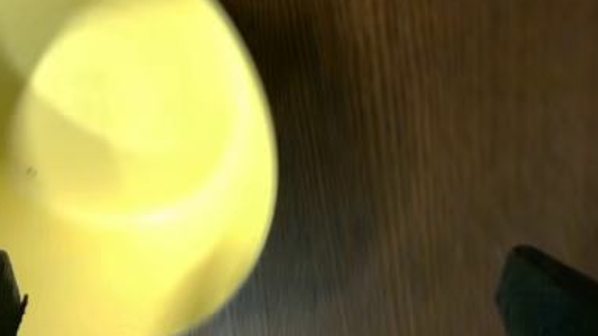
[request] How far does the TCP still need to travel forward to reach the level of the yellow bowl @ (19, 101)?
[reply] 7.2 centimeters
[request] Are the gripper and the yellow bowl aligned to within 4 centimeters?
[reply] no
